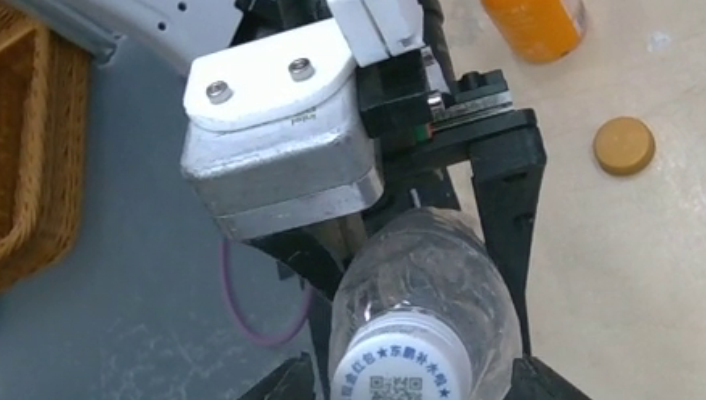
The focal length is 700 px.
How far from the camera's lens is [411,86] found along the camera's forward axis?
0.510 feet

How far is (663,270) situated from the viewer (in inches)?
16.87

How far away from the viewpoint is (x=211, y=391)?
58.9 cm

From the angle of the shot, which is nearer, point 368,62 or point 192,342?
point 368,62

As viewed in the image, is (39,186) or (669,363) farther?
(39,186)

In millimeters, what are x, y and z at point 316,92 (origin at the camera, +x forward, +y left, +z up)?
(157, 8, 24)

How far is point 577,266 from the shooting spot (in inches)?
18.10

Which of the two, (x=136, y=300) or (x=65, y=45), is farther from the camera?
(x=65, y=45)

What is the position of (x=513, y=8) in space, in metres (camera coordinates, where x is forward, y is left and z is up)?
(0.467, -0.109, 0.130)

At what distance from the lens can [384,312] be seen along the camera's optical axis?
0.179m

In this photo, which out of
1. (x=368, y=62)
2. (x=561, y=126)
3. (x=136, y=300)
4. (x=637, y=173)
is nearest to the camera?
(x=368, y=62)

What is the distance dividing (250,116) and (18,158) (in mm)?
758

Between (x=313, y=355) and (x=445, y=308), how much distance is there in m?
0.380

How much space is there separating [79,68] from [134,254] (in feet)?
0.825

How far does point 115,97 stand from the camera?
2.624 feet

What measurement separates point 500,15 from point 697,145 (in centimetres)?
16.0

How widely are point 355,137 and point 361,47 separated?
2.0cm

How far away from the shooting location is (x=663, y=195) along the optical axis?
0.443m

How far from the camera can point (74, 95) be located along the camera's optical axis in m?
0.796

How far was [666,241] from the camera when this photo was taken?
43.3 cm

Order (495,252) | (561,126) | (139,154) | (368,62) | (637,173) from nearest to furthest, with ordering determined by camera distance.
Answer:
(368,62)
(495,252)
(637,173)
(561,126)
(139,154)

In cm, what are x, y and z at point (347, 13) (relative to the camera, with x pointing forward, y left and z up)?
(14.5, 0.1, 3.8)

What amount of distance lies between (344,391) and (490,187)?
0.277 feet
